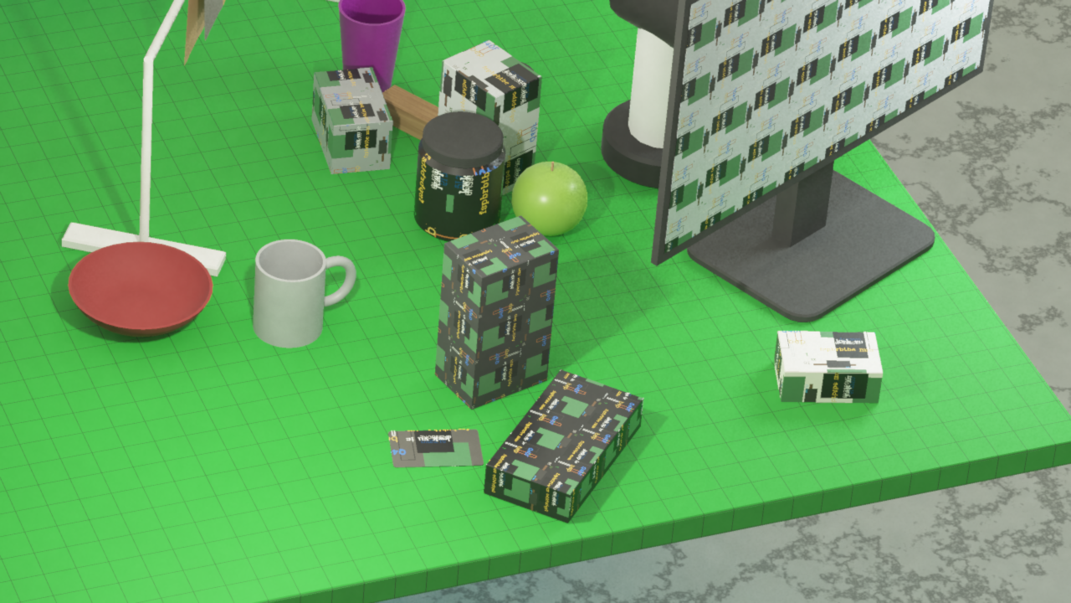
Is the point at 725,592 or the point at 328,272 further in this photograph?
the point at 725,592

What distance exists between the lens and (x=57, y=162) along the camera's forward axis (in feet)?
15.71

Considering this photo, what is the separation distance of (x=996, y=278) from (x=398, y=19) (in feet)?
5.32

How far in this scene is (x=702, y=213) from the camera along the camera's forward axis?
4.56 metres

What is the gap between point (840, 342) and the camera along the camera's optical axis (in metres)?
4.58

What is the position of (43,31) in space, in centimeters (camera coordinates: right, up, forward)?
(-51.8, 28.5, 497.1)

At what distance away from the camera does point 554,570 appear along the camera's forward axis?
18.809 feet

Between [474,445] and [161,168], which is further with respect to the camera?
[161,168]

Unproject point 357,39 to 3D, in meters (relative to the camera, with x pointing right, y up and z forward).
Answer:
(-0.183, 0.269, 4.859)

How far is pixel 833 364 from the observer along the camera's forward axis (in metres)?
4.55

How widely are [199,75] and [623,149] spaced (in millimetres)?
462

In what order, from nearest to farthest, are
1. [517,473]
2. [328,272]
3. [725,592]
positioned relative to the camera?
[517,473] → [328,272] → [725,592]

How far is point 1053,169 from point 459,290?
2.17 meters

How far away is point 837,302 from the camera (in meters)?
4.68

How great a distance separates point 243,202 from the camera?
4757 millimetres

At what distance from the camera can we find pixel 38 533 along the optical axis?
4.33 metres

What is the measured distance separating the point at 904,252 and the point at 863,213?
7.2 cm
